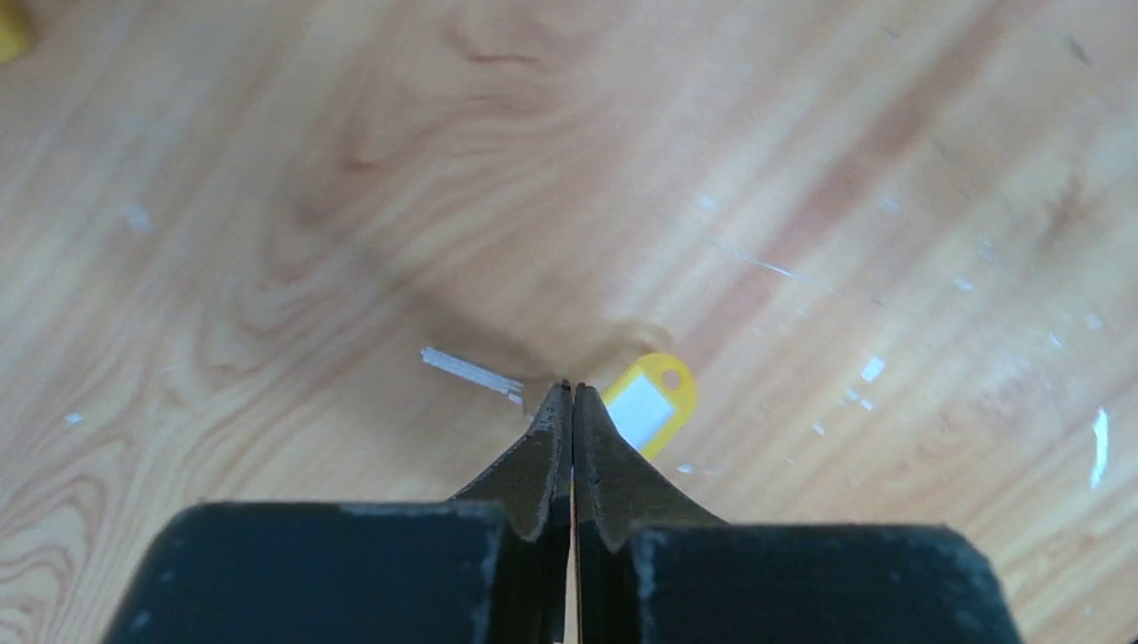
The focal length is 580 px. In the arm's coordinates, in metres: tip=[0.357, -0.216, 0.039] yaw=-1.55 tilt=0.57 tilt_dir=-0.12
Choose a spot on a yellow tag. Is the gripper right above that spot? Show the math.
Yellow tag: pixel (650, 399)
Where the gripper would land: (566, 356)
Gap right in the image ≈ 0.027 m
Gap up in the image ≈ -0.015 m
Image right, in the arm's axes = (cos(yaw), sin(yaw)) = (cos(-1.55), sin(-1.55)) = (0.021, -1.000)
Image up, in the arm's axes = (-sin(yaw), cos(yaw)) = (1.000, 0.021)
Move = gap right × image right + gap up × image up = 0.027 × (0.021, -1.000) + (-0.015) × (1.000, 0.021) = (-0.014, -0.027) m
Goal = tip + move = (0.357, -0.216) + (-0.014, -0.027) = (0.343, -0.243) m
Length of the move = √((-0.014)² + (-0.027)²) = 0.030 m
Lined up (within 0.02 m)? 0.030 ≥ 0.02, so no
